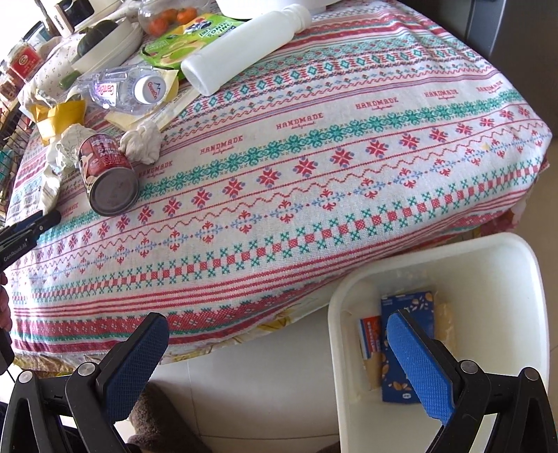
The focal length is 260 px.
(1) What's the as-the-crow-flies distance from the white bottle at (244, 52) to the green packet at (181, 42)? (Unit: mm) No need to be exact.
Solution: 159 millimetres.
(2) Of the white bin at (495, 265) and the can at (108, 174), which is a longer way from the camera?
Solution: The white bin.
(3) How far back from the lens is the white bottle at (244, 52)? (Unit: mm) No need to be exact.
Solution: 221 millimetres.
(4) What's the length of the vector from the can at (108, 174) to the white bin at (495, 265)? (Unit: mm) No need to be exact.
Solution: 391 millimetres.
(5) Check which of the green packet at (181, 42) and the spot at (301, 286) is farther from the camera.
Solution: The green packet at (181, 42).
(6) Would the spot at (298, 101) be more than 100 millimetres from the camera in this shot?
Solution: Yes.
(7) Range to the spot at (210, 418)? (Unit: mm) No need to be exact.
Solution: 421 millimetres.
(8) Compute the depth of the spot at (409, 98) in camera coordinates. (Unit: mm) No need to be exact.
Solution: 190 millimetres.
